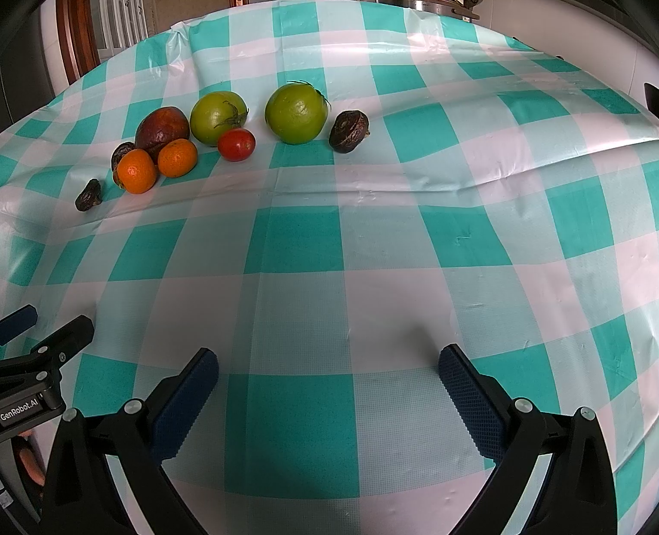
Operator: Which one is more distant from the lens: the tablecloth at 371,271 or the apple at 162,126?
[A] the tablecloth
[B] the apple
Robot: B
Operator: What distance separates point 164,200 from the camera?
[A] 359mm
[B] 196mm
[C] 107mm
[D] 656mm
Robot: B
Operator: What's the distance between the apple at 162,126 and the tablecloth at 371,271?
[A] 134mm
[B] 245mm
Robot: B
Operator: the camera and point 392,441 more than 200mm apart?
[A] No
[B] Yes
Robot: A
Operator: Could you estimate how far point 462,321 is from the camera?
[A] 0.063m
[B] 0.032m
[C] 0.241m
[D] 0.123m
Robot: D
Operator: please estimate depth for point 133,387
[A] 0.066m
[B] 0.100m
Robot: B
